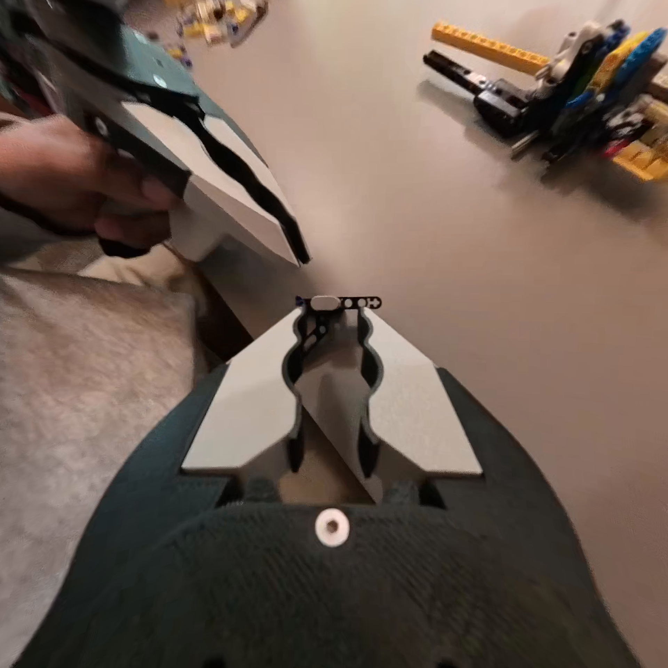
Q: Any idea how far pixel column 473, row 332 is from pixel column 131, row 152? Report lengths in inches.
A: 7.8
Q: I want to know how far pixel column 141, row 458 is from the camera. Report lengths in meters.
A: 0.065
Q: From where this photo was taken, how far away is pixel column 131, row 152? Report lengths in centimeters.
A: 12.2
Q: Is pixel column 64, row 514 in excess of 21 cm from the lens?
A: No.
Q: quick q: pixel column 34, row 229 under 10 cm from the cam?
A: No.
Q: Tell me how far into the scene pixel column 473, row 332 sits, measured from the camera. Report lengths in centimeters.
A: 17.3
